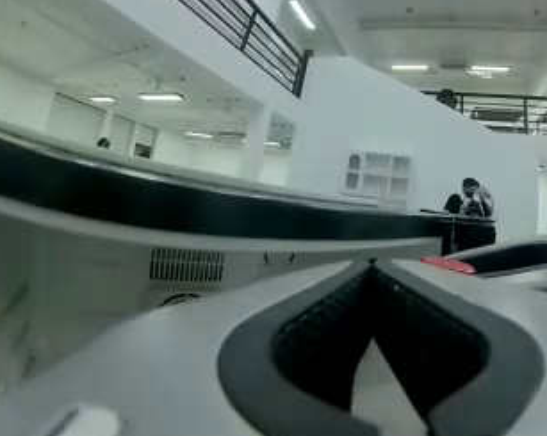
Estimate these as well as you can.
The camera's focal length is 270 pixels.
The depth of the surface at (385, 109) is 3.70 m.
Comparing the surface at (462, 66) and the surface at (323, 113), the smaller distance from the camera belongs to the surface at (323, 113).
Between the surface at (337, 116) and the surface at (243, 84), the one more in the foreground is the surface at (243, 84).
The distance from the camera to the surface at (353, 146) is 3.96 m.
